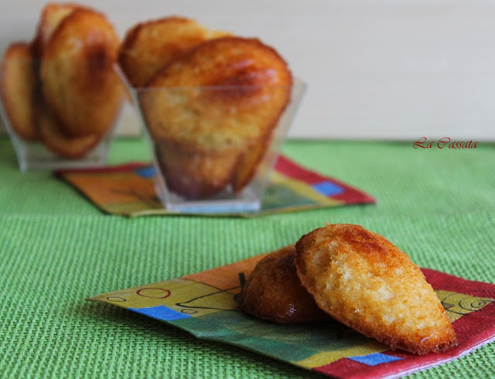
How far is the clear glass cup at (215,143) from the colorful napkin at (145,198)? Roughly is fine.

approximately 5 cm

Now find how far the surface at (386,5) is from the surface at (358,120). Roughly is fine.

approximately 7 cm

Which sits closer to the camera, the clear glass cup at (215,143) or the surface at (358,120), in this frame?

the clear glass cup at (215,143)

